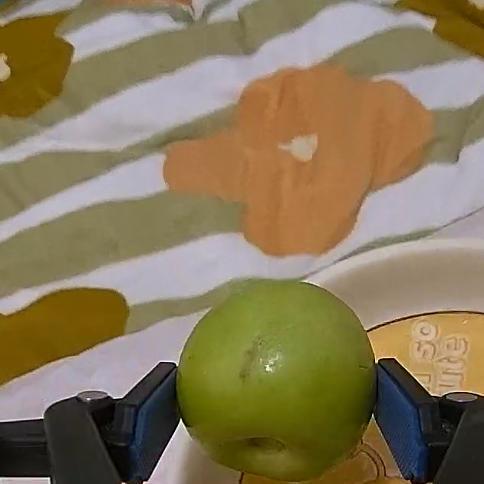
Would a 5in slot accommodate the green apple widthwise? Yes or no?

yes

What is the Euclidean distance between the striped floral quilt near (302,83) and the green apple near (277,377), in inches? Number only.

22.0

